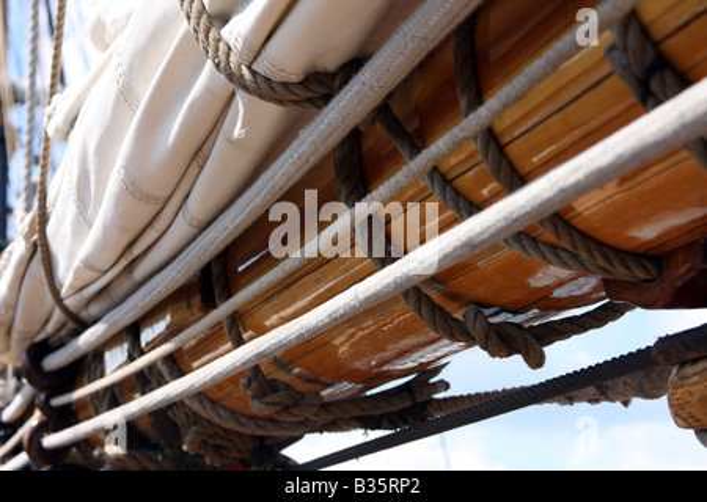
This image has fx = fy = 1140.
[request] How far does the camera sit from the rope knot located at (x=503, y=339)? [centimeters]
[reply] 125.7
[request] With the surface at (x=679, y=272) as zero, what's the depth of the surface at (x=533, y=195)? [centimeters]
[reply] -16.0
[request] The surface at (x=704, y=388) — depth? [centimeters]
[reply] 110.1
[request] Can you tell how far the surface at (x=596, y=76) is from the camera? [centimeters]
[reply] 103.7
